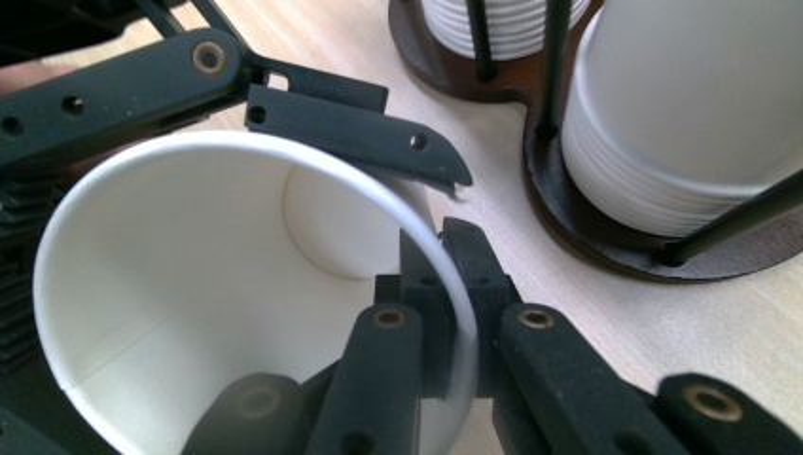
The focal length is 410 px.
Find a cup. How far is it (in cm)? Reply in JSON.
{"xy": [201, 308], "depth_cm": 9.5}
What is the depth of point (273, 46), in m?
0.23
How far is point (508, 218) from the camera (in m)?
0.17
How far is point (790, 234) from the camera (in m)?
0.13
